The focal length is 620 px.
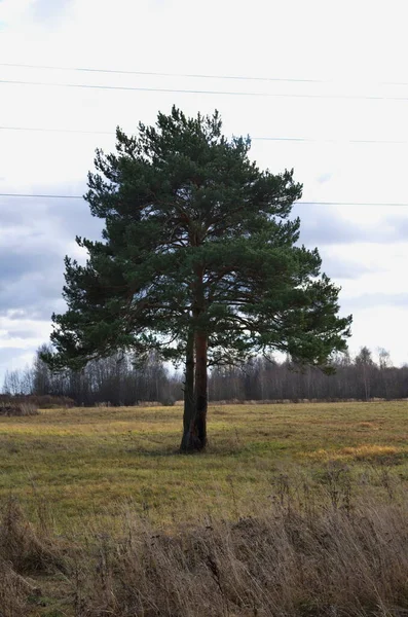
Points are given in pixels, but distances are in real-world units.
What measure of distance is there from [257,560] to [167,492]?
7.93m

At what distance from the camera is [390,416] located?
1663 inches

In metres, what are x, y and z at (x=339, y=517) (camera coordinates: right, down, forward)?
(1.42, 2.18, 6.44)

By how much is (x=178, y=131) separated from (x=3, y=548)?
60.8 feet

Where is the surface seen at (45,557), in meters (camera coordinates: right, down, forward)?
(-1.81, 2.85, 7.06)

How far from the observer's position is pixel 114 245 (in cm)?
2194

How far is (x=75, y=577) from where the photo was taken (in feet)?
19.6

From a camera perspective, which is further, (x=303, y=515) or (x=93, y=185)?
(x=93, y=185)

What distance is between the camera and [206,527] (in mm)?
6664

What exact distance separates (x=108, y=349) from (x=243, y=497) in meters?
10.7

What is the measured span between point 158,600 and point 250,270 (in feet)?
51.4

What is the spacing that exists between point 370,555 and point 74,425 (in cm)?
3555

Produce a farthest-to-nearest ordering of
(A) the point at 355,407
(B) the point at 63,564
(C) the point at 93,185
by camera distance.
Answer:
(A) the point at 355,407 > (C) the point at 93,185 > (B) the point at 63,564

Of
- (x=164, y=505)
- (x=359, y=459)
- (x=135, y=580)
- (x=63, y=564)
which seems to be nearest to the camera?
(x=135, y=580)

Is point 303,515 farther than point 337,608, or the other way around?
point 303,515

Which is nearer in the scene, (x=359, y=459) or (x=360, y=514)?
(x=360, y=514)

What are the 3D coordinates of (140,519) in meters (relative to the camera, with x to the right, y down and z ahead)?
(-0.80, 2.67, 7.79)

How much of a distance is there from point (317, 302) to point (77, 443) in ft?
40.4

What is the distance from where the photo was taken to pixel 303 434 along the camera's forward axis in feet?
94.5

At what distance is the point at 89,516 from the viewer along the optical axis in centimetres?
1030

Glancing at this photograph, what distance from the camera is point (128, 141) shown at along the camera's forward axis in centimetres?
2302

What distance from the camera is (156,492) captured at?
13.4m

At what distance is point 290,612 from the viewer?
4891mm
